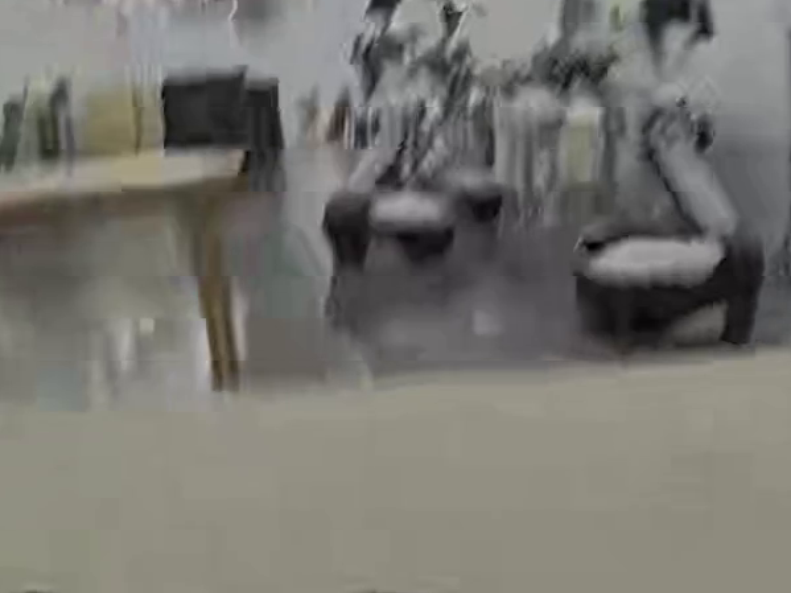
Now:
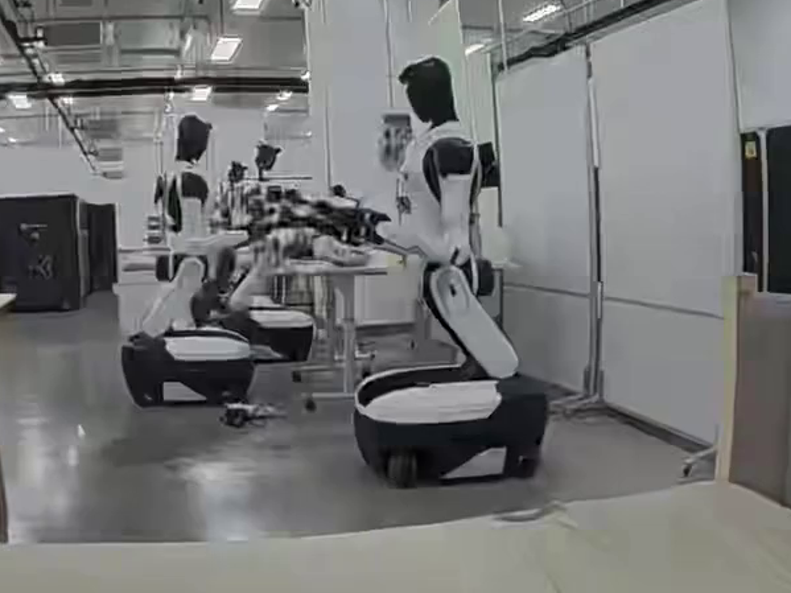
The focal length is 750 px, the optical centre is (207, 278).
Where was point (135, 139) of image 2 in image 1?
[286, 9]
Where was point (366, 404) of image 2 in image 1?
[585, 264]
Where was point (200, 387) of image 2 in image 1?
[403, 251]
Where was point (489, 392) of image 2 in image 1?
[709, 250]
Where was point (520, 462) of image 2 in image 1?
[737, 325]
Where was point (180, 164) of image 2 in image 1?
[374, 23]
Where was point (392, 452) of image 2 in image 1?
[616, 312]
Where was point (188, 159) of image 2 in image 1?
[382, 18]
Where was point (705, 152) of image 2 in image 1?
out of view
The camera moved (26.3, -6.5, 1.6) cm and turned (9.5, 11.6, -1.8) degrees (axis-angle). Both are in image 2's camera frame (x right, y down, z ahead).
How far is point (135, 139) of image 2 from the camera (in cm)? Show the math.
Same point in image 1: (286, 9)
Lens distortion: too large to triangulate
Depth ≈ 856.7 cm
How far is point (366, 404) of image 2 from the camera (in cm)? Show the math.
Same point in image 1: (585, 264)
Lens distortion: too large to triangulate
Depth ≈ 281.5 cm
